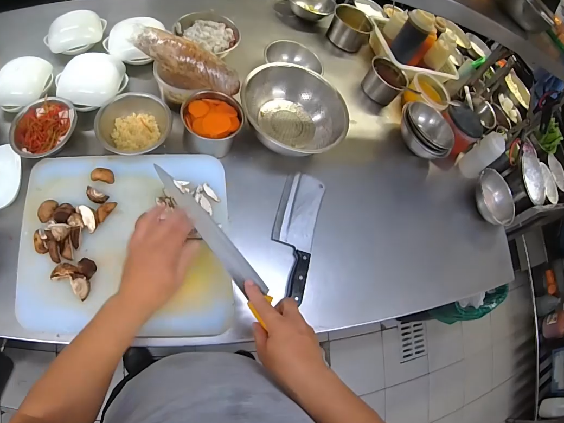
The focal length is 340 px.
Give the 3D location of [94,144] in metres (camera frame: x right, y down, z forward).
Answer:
(-0.423, -0.156, 0.667)

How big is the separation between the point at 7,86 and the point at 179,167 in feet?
1.542

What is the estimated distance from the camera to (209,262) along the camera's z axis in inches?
20.26

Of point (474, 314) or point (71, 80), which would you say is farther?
point (474, 314)

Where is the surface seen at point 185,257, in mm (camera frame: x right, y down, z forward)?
(-135, 66, 456)

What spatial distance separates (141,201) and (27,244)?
234mm

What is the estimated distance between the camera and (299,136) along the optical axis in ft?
2.433

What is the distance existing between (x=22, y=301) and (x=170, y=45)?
0.584 m

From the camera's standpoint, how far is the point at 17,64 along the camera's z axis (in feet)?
1.746

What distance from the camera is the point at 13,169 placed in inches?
19.88

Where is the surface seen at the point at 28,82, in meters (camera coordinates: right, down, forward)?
(-0.553, -0.297, 0.550)

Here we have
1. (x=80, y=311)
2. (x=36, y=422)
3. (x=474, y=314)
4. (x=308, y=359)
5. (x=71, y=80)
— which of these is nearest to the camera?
(x=36, y=422)

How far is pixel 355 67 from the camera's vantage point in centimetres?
100.7

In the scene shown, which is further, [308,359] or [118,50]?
[118,50]

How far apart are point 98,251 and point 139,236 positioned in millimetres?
138

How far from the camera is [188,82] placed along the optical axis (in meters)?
0.635

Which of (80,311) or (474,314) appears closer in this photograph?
(80,311)

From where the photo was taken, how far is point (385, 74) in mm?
925

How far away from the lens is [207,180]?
2.028ft

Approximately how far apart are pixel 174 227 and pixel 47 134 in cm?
39.5

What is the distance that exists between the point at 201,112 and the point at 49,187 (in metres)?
0.338

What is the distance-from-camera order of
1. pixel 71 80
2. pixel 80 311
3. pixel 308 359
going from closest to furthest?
pixel 308 359 → pixel 80 311 → pixel 71 80

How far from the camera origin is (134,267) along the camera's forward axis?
0.413 metres
